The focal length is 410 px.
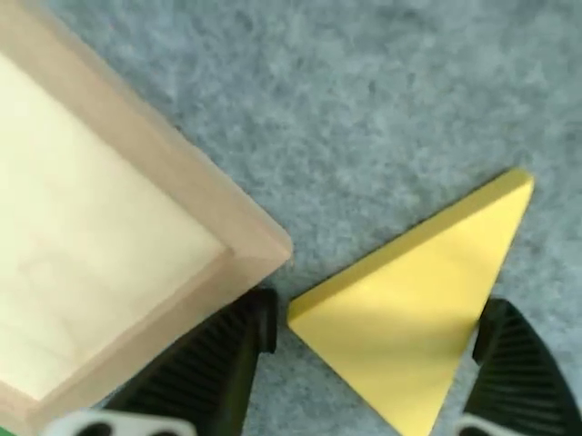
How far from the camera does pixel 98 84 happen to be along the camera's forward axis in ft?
0.270

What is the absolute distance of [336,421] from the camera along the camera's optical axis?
0.142m

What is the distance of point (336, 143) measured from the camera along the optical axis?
9.4cm

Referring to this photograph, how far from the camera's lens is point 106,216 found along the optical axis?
4.13 inches

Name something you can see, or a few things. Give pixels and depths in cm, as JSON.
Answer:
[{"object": "yellow triangle", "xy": [416, 324], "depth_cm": 10.8}]

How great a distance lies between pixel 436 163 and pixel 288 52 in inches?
1.64

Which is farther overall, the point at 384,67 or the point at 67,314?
the point at 67,314

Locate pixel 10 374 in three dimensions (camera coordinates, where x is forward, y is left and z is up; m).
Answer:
(0.136, 0.097, -0.052)

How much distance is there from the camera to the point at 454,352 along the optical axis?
0.113m

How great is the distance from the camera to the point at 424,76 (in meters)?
0.087

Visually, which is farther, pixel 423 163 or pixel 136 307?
pixel 136 307

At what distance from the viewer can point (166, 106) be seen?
9.2 centimetres

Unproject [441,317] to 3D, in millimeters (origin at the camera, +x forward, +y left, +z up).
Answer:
(106, -36, -26)

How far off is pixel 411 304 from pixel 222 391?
0.051m

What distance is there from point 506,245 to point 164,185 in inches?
3.16

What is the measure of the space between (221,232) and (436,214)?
0.053 m

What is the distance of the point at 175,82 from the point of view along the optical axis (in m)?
0.089
